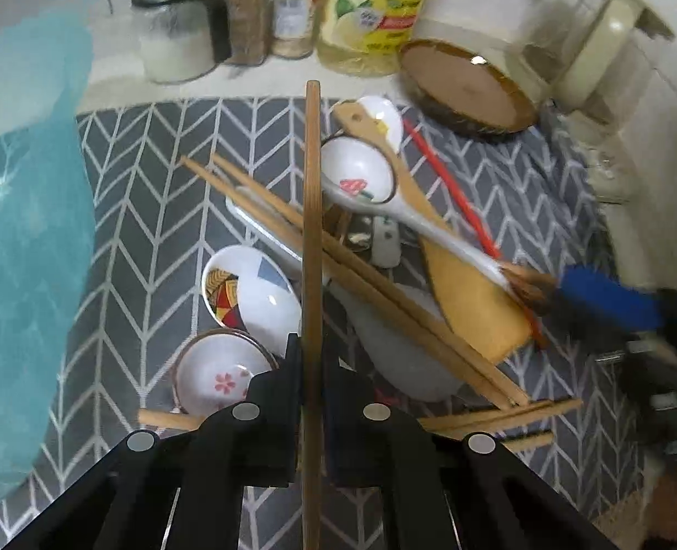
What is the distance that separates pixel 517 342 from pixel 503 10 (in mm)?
382

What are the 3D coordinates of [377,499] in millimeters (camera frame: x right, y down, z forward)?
(22, 116, 148)

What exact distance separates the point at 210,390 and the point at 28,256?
0.157 meters

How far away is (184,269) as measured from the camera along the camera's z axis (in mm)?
176

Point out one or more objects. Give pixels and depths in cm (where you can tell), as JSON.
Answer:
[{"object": "beige appliance", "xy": [604, 46]}, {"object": "single wooden chopstick", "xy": [313, 216], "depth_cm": 13.6}, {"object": "red chopstick", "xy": [449, 182], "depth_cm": 23.4}, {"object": "white ceramic spoon", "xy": [356, 182], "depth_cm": 19.4}, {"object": "round wooden tray", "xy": [467, 89], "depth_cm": 28.7}, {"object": "wooden spatula", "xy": [472, 293], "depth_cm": 18.4}]

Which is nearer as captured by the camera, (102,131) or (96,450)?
(96,450)

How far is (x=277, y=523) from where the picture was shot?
133 millimetres

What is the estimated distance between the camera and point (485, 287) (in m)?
0.185

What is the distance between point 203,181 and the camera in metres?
0.201

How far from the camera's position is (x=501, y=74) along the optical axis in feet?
0.904

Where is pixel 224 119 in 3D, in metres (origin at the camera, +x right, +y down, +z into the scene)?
(-0.083, -0.114, 0.221)

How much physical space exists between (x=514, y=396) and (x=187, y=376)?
0.575 ft

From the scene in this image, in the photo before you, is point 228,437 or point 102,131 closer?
point 228,437

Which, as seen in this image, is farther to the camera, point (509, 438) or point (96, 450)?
point (509, 438)

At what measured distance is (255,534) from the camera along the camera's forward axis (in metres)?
0.128

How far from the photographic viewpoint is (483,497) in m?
0.053

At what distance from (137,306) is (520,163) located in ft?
1.052

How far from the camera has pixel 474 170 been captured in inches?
9.87
